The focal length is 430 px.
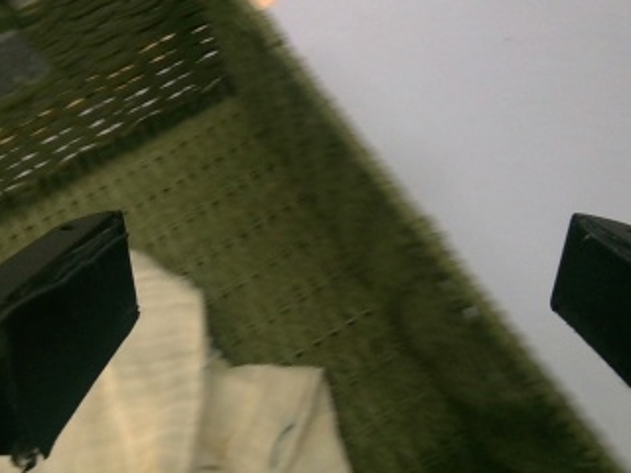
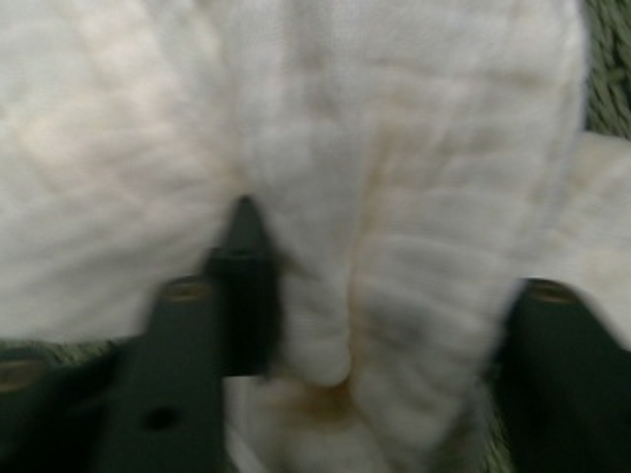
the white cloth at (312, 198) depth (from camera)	9 cm
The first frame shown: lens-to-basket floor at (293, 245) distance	25 cm
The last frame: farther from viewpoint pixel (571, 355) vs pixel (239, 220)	pixel (239, 220)
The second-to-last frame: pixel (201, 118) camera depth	28 cm
